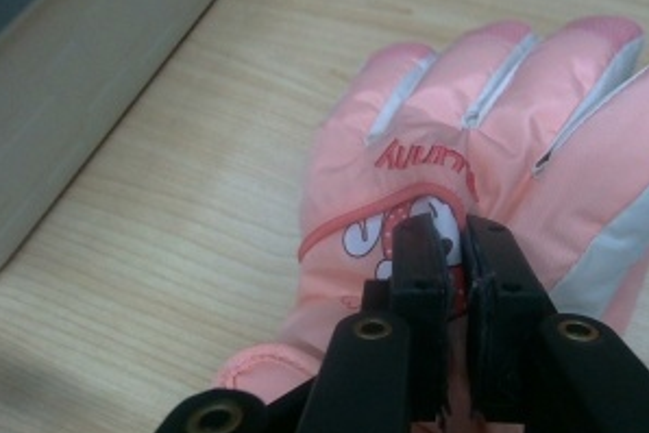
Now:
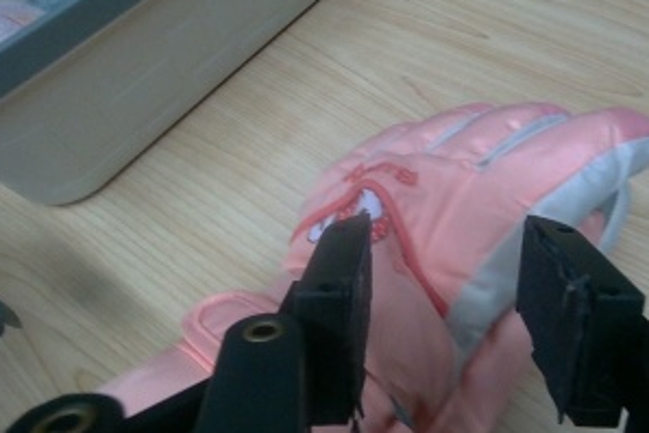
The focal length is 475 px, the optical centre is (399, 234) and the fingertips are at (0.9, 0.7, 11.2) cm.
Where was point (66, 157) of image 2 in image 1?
out of view
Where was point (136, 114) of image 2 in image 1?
[30, 168]
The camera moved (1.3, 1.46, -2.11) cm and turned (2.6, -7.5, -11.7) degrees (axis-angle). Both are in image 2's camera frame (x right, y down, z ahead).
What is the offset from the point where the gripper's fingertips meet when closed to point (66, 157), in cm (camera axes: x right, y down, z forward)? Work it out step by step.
In image 1: out of view, so can't triangulate
Depth by eye ≈ 23.1 cm
Right of the camera ≈ -16.4 cm
Down from the camera ≈ -3.8 cm
From the fingertips = (right, down, depth) - fingertips = (-16.4, -3.8, 23.1) - (0.9, 0.7, 11.2) = (-17.3, -4.5, 11.9) cm
If I closed now, would that point be between the fingertips? no
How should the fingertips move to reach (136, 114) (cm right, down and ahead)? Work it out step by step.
In image 1: (30, 168)
Lens distortion: small
Corrected for the turn = (30, 168) rotated by (-2.6, 7.5, 11.7) degrees = (139, 134)
Parallax in y = 134 - 114 = 20 px
Pixels from centre = 134 - 234 = -100 px
Depth = (focal length × move down - pixels from centre × move ahead) / parallax = (475 × 1.46 - (-100) × (-2.11)) / 20 = (693.5 - 211) / 20 = 482.5 / 20 = 24.1 cm
Right of the camera ≈ -13.5 cm
Down from the camera ≈ -6.2 cm
From the fingertips = (right, down, depth) - fingertips = (-13.5, -6.2, 24.1) - (0.9, 0.7, 11.2) = (-14.4, -6.9, 12.9) cm
If I closed now, would that point be between the fingertips? no
